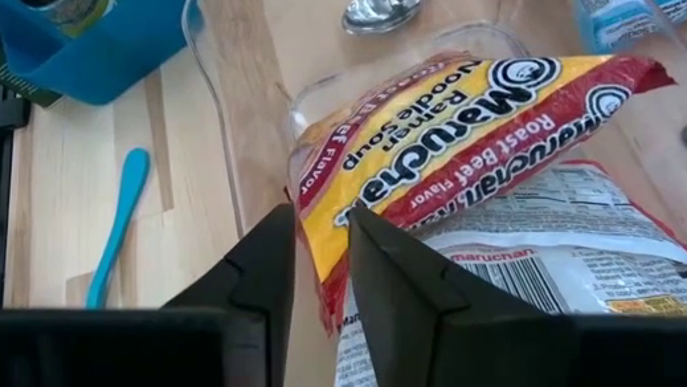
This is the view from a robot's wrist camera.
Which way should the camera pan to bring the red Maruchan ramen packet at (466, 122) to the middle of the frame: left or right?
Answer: right
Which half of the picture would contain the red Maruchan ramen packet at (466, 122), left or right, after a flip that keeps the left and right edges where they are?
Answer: right
